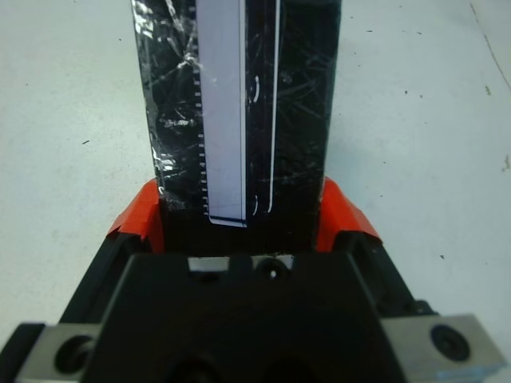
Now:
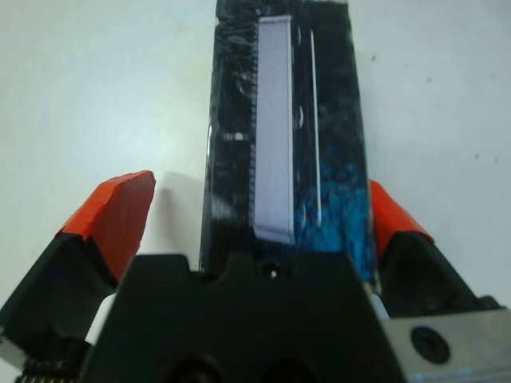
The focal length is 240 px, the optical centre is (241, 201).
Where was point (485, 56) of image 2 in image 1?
[413, 31]
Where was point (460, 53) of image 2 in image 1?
[392, 28]
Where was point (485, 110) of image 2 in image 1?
[413, 78]
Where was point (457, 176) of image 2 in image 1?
[392, 134]
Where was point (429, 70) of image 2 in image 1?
[367, 42]
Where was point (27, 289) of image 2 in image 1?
on the gripper
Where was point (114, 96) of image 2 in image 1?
[48, 48]
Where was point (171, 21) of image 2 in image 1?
out of view
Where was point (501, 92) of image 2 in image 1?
[426, 63]
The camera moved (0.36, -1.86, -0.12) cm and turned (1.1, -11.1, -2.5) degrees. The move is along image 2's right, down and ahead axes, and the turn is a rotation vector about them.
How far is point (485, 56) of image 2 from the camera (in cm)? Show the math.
In image 1: (413, 31)
Lens distortion: too large to triangulate
Estimated depth ≈ 13.0 cm
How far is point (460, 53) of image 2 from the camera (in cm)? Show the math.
In image 1: (392, 28)
Lens distortion: too large to triangulate
Estimated depth ≈ 13.2 cm
